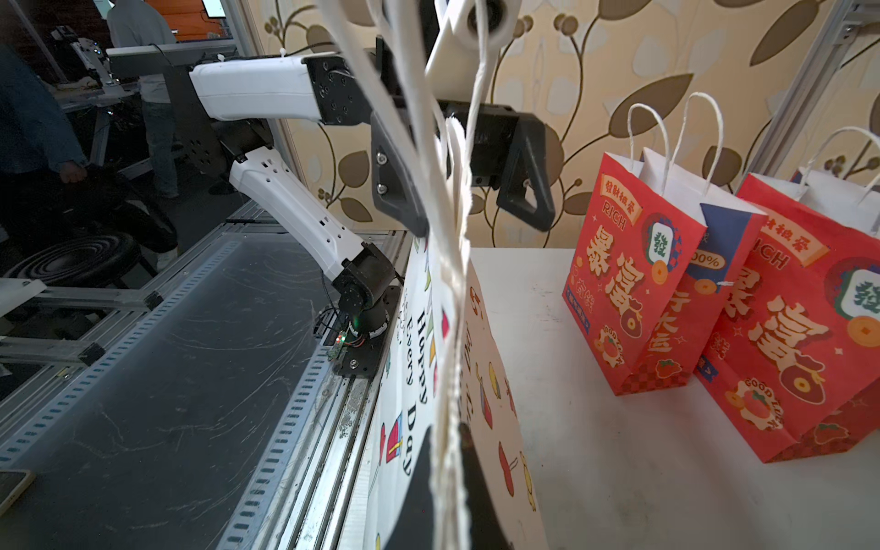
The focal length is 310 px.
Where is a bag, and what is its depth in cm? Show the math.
Location: (789, 365)
Edges: (789, 197), (789, 459)
Span in the image = 459 - 197 = 262 px
True span ≈ 28.6 cm
Depth = focal length × true span / span in the image = 310 × 28.6 / 262 = 33.8 cm
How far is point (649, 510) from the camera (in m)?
0.344
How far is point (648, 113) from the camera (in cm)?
60.7
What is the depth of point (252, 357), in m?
0.533
